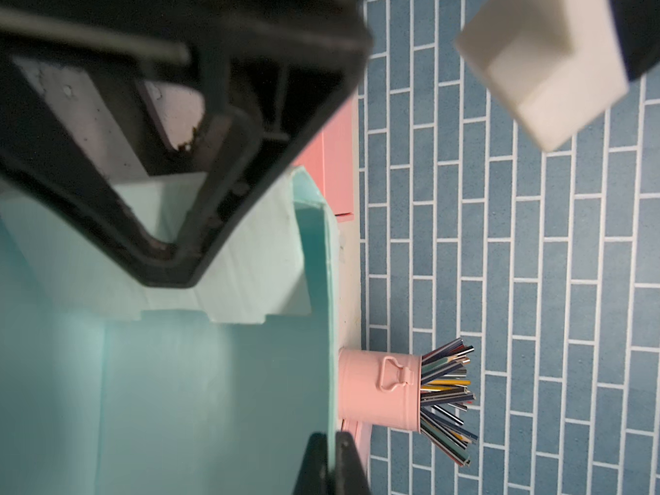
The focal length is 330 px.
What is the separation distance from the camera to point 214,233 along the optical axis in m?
0.075

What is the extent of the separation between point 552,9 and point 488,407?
0.651 meters

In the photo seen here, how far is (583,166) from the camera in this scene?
527 mm

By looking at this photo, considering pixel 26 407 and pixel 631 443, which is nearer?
pixel 26 407

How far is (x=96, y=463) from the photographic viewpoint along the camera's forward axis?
0.426 feet

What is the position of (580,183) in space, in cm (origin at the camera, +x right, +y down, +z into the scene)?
(39.5, -9.3, 52.9)

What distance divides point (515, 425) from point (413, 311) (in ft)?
0.816

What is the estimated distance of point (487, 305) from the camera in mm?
577

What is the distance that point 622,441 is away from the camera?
1.719 feet

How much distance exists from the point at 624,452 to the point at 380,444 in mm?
398

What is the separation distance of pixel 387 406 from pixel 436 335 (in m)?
0.231

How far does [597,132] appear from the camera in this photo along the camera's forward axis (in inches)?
20.54

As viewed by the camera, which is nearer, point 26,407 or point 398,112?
point 26,407

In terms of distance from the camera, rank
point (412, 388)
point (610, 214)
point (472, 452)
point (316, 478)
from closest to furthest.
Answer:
point (316, 478) → point (412, 388) → point (610, 214) → point (472, 452)

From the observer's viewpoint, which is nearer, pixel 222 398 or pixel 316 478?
pixel 316 478

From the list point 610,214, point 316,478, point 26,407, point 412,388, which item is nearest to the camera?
point 316,478

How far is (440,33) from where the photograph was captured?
58.5 cm

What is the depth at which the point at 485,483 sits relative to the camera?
592 mm

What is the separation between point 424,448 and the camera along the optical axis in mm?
623

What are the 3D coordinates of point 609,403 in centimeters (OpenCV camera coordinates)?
(45.0, 23.4, 52.7)

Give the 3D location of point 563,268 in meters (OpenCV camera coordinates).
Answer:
(0.379, 0.033, 0.539)

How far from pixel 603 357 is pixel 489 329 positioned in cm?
16.8

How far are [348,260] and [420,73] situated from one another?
341 mm
